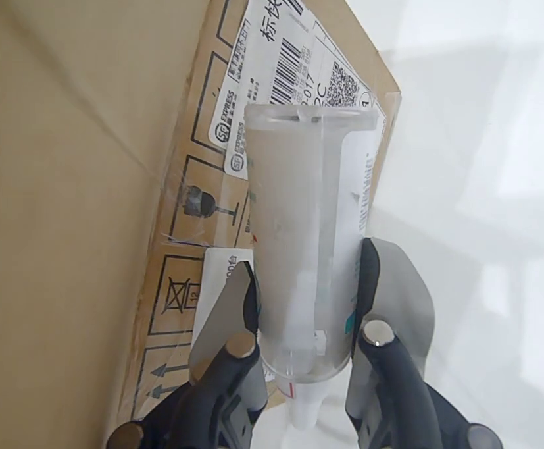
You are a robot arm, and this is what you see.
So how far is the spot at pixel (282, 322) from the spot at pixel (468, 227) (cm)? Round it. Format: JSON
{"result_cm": 15}
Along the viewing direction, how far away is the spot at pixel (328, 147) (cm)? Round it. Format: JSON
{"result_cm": 8}
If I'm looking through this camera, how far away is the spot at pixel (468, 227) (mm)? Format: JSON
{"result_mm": 189}
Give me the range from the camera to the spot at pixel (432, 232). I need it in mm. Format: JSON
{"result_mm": 204}
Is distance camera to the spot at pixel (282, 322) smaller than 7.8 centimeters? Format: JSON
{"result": false}
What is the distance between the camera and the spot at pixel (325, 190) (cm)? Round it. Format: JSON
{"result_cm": 8}
